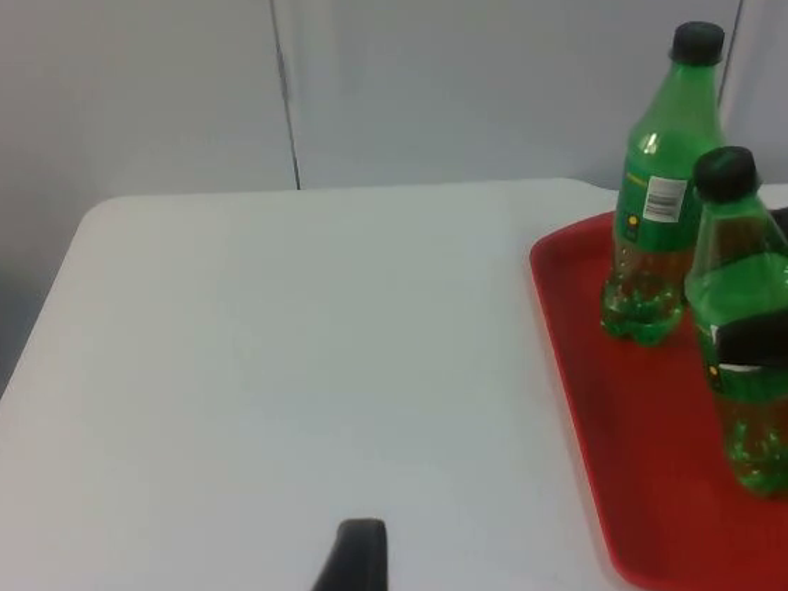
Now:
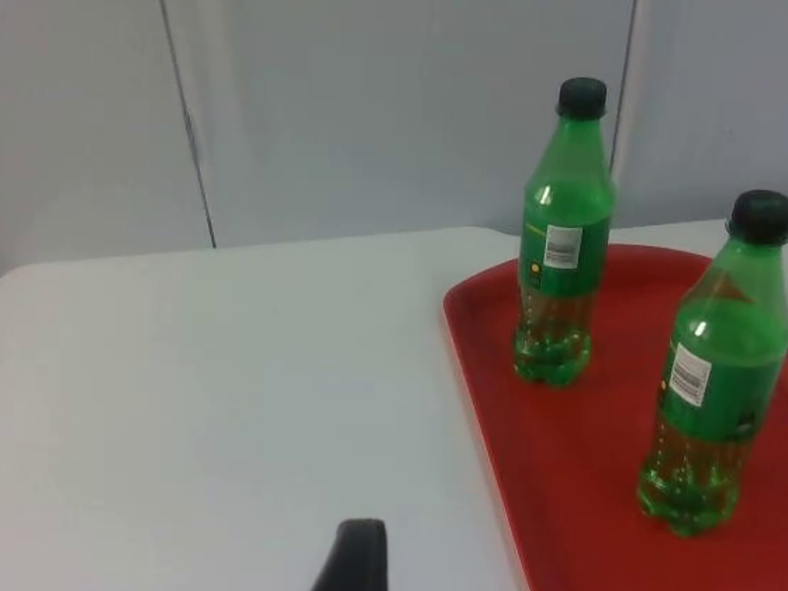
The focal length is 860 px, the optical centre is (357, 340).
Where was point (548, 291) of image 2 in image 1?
[644, 246]
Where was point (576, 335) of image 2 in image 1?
[668, 293]
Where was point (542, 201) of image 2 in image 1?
[646, 150]
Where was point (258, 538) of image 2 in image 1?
[334, 477]
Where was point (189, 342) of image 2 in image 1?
[271, 282]
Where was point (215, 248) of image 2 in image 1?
[300, 189]
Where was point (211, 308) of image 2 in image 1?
[294, 250]
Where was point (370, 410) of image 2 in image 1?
[450, 358]
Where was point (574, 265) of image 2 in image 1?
[675, 219]
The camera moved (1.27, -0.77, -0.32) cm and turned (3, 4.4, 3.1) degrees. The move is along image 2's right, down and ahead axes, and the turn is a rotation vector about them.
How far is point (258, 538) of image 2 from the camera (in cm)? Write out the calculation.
Same point in image 1: (334, 477)
Lens distortion: small
Without the rotation = (334, 477) rotated by (-3, -4.4, -3.1) degrees = (276, 527)
Parallax in x = 276 − 258 = 18 px
Pixels from centre = 276 − 357 = -81 px
Depth = (focal length × move right − pixels from centre × move ahead) / parallax = (860 × 1.27 − (-81) × (-0.32)) / 18 = (1092.2 − 25.92) / 18 = 1066.28 / 18 = 59.2 cm
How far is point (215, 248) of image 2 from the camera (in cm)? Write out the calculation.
Same point in image 1: (300, 189)
Lens distortion: small
Without the rotation = (300, 189) rotated by (-3, -4.4, -3.1) degrees = (227, 239)
Parallax in x = 227 − 215 = 12 px
Pixels from centre = 227 − 357 = -130 px
Depth = (focal length × move right − pixels from centre × move ahead) / parallax = (860 × 1.27 − (-130) × (-0.32)) / 12 = (1092.2 − 41.6) / 12 = 1050.6 / 12 = 87.5 cm
